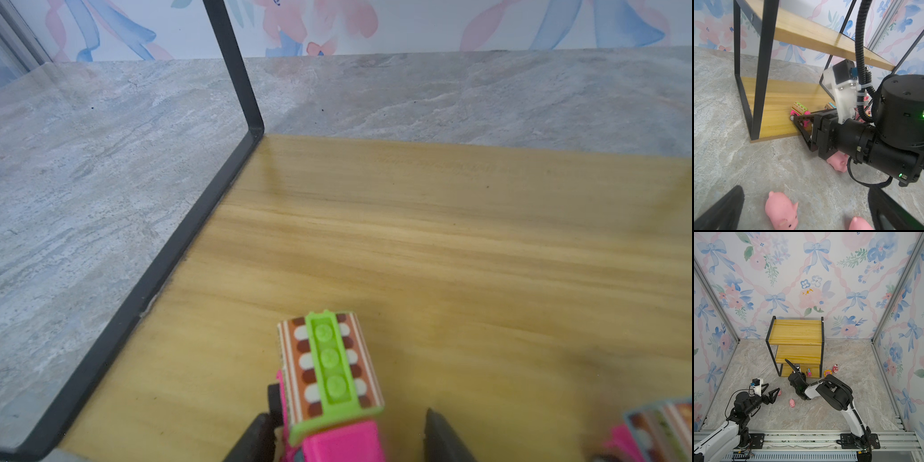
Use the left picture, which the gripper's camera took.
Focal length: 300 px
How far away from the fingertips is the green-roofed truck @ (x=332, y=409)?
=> 3 cm
